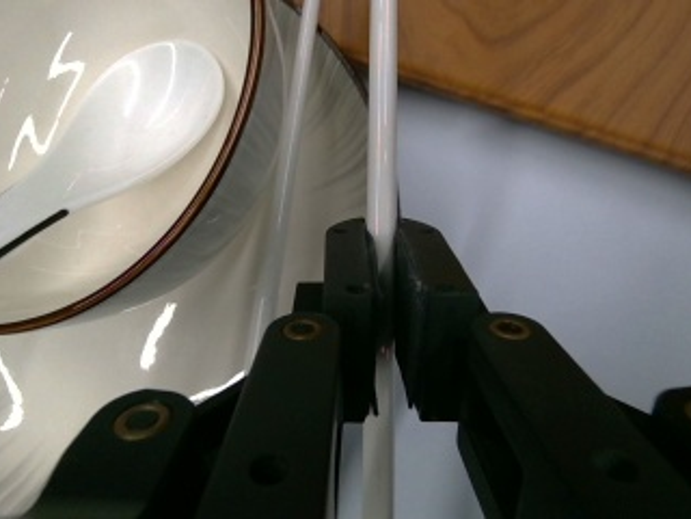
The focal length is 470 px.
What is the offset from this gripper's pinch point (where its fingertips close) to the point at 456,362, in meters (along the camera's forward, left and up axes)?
(-0.030, -0.009, -0.016)

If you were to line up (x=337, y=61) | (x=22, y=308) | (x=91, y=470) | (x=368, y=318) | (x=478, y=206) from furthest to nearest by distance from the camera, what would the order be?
(x=478, y=206) → (x=337, y=61) → (x=22, y=308) → (x=368, y=318) → (x=91, y=470)

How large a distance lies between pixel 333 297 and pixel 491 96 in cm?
10.1

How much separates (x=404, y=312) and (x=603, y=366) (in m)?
0.09

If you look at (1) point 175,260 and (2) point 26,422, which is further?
(2) point 26,422

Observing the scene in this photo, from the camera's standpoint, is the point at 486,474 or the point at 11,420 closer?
the point at 486,474

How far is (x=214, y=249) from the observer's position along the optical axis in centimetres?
11.2

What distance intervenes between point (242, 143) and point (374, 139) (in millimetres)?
33

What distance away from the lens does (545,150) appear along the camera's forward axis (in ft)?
0.49

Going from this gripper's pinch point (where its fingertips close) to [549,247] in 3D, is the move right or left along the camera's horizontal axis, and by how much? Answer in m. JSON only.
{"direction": "right", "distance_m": 0.055}

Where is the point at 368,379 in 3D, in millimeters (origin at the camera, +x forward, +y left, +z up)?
(85, -4, -22)

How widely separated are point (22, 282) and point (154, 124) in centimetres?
5.7

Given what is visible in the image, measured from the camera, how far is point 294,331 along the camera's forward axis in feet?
0.25

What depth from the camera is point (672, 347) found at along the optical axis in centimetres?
14.0

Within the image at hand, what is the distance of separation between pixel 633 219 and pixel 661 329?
1.37 inches

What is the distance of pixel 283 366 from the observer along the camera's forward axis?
0.07 meters

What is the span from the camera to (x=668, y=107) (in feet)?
0.47

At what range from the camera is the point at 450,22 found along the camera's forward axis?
0.505ft

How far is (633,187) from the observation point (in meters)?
0.15

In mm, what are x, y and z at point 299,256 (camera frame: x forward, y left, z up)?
(154, 15, 1)

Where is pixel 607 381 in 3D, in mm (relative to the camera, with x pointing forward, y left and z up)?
(143, -81, -37)

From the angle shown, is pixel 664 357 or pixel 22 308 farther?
pixel 664 357

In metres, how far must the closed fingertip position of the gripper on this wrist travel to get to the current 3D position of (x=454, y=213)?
0.05

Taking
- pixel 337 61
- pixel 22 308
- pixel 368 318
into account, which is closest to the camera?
pixel 368 318

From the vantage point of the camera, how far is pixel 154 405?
6.4cm

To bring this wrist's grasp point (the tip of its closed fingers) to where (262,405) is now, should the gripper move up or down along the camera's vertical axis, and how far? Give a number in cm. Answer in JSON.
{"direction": "down", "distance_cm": 1.7}
